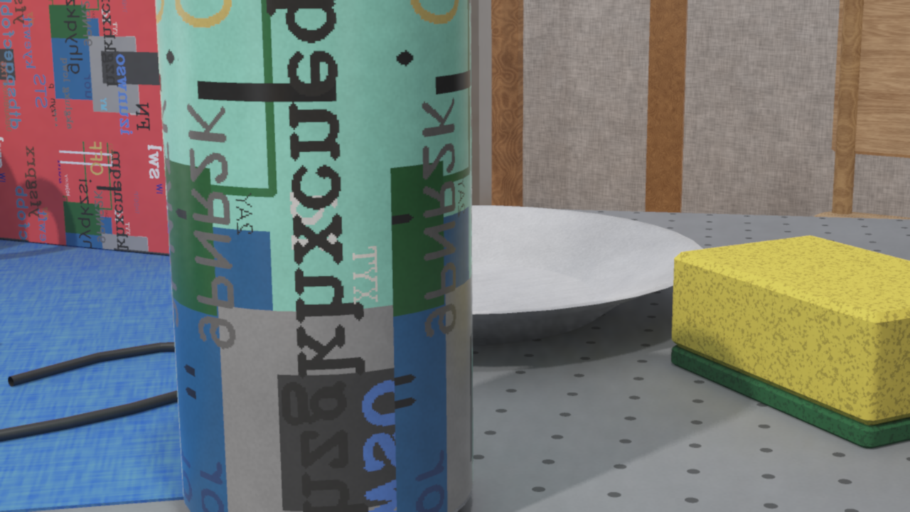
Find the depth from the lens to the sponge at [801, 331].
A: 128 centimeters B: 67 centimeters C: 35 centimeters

C

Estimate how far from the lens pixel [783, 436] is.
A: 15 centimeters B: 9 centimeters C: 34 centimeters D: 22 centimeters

C

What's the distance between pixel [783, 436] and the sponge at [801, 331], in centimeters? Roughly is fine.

3 centimeters

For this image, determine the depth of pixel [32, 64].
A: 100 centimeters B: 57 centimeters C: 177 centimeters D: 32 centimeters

B

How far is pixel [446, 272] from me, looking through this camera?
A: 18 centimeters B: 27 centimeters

B

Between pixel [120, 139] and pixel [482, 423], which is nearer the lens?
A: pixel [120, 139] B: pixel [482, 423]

B

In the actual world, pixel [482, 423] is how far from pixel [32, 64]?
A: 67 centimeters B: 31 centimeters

B

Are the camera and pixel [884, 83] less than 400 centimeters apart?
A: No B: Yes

B

